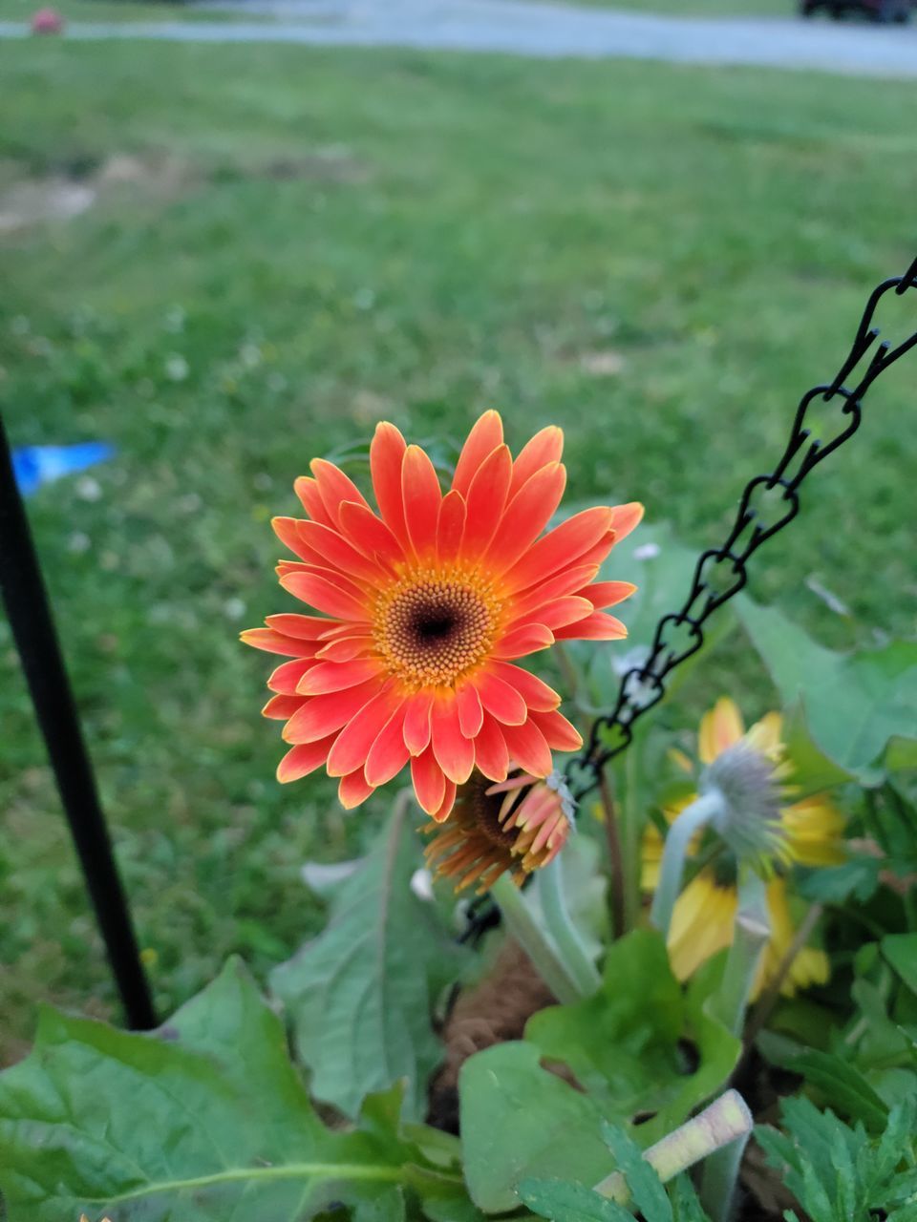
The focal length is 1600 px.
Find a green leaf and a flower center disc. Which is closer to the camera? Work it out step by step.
Green leaf: at (371, 981), depth ≈ 46.1 cm
Flower center disc: at (436, 627), depth ≈ 35.1 cm
Comparison: 35.1 < 46.1
Closer to the camera: flower center disc
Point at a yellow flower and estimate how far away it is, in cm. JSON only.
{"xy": [718, 877], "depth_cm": 44.9}
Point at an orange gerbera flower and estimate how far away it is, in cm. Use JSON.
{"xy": [433, 614], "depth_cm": 35.2}
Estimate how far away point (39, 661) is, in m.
0.416
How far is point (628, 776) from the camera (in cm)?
48.4
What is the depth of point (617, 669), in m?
0.486
